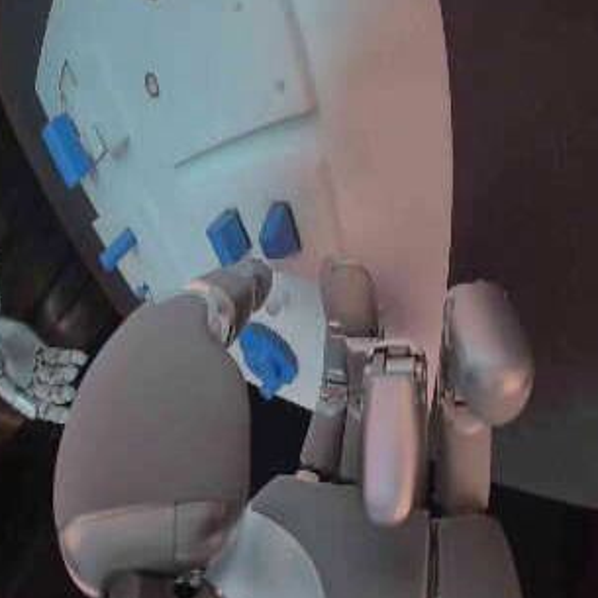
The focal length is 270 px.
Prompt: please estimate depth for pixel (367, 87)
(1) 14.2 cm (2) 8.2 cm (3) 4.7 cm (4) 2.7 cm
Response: 2

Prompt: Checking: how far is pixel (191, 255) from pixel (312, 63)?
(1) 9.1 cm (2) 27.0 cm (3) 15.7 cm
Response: 3

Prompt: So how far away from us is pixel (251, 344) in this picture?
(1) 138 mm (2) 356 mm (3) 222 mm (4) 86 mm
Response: 3

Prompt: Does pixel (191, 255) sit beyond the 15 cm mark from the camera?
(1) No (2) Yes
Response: 2

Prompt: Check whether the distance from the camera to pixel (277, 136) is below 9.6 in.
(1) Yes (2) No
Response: 1

